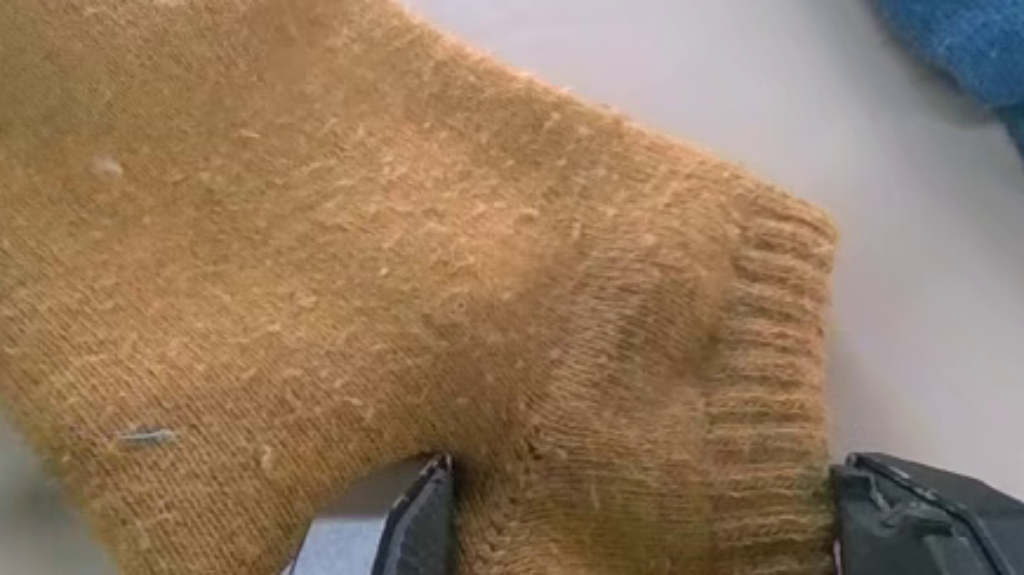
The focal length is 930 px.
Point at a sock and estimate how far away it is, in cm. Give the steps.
Position in the image: (257, 246)
Edge pixels: (100, 534), (576, 102)
Span in pixels = √((576 - 100)² + (534 - 102)²) = 643 px
Actual span ≈ 7.5 cm
Distance from the camera = focal length · actual span / span in pixels = 930 · 7.5 / 643 = 10.8 cm
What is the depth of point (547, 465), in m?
0.097
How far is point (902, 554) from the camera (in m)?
0.079
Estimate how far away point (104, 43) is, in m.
0.113
